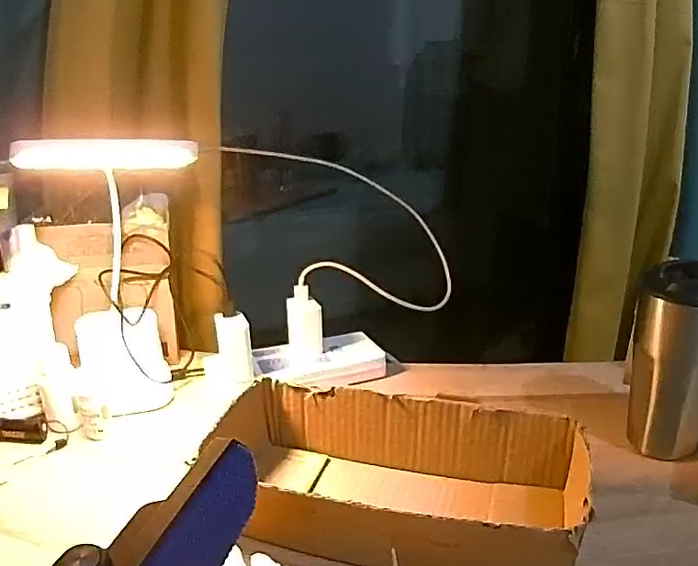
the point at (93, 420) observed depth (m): 0.48
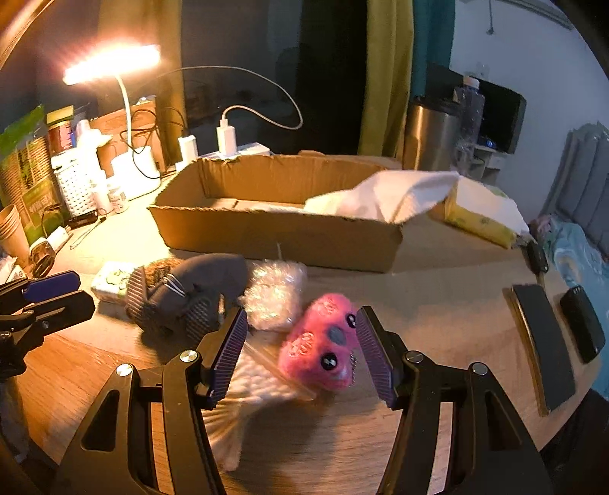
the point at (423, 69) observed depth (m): 0.66
